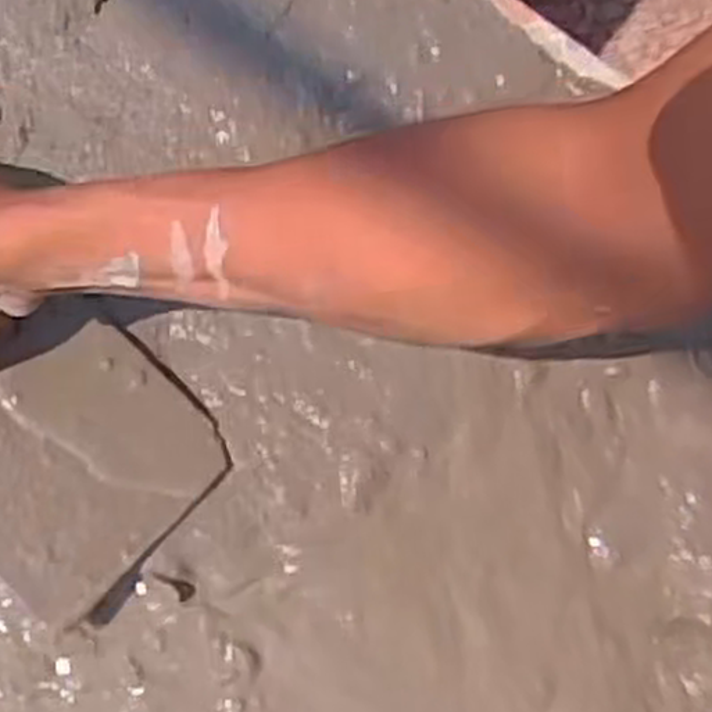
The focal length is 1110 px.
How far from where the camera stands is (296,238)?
1.302 feet

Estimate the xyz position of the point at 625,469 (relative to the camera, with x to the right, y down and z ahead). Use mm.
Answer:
(128, 52, 569)

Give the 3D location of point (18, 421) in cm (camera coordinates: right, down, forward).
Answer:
(-15.6, 3.0, 50.4)

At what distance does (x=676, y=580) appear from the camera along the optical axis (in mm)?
566

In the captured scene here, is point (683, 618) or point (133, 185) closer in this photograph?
point (133, 185)

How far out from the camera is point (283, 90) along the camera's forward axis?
563 millimetres

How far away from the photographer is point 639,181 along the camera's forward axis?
0.354 metres

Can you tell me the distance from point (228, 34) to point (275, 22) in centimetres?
2.6

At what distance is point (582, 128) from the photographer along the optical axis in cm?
36.6

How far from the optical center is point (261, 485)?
0.532 m

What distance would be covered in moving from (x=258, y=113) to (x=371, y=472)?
18.9 cm

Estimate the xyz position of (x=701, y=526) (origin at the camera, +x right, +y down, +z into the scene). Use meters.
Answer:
(0.161, 0.077, 0.566)

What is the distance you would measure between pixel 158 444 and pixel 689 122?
29.5cm

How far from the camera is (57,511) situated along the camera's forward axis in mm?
496

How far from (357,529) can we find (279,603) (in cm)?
4.9

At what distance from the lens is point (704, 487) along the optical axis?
56.9 cm

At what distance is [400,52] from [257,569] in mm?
270

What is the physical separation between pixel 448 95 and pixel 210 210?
0.216m

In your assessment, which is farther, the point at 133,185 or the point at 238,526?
the point at 238,526

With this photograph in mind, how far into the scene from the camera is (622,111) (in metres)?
0.357
